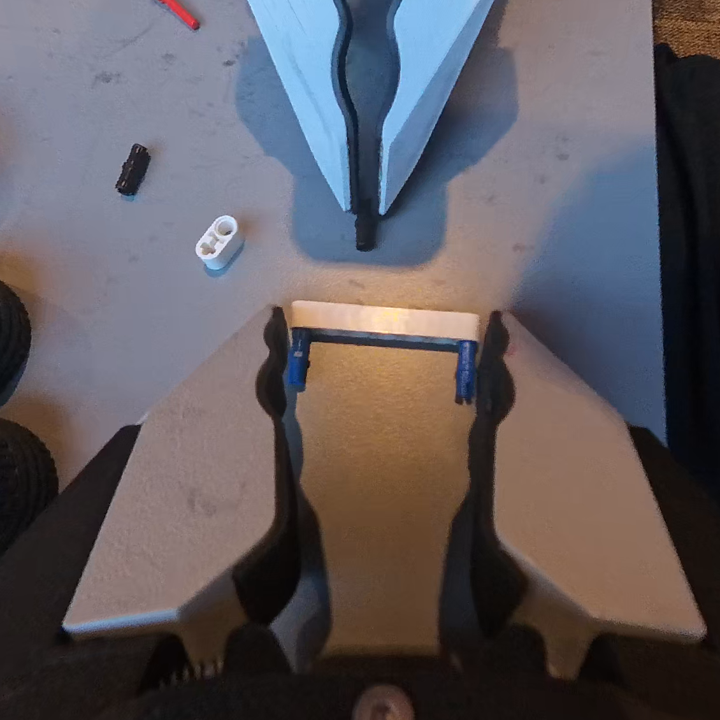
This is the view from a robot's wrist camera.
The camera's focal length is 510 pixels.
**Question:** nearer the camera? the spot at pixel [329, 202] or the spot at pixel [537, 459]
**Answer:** the spot at pixel [537, 459]

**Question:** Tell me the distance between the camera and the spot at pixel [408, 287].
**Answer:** 16 cm

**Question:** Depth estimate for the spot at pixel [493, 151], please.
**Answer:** 17 cm

